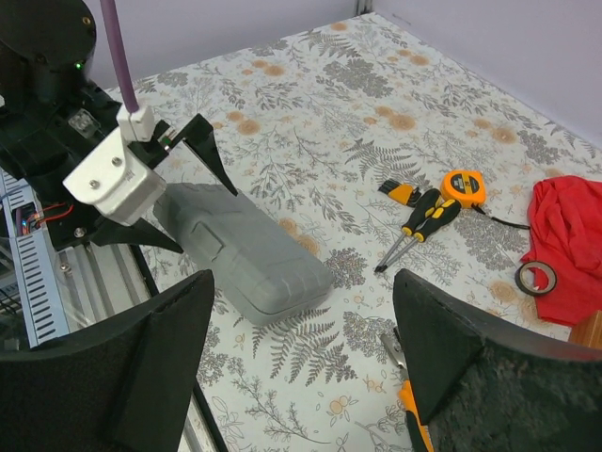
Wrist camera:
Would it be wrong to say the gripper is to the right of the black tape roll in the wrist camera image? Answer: yes
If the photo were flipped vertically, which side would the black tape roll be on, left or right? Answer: right
